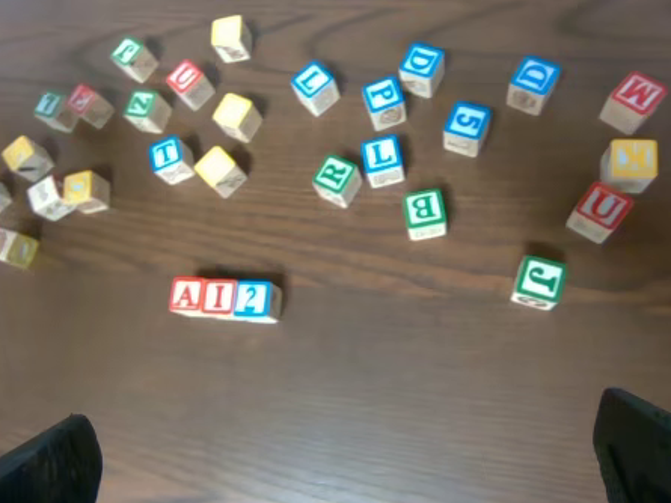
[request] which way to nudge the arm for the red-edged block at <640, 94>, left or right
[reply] Hmm, right.
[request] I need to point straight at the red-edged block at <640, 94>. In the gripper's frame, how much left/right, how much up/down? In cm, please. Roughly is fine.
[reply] You'd move 24 cm right and 4 cm up.
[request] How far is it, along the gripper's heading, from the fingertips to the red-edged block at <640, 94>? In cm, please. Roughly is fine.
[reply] 32 cm or so.
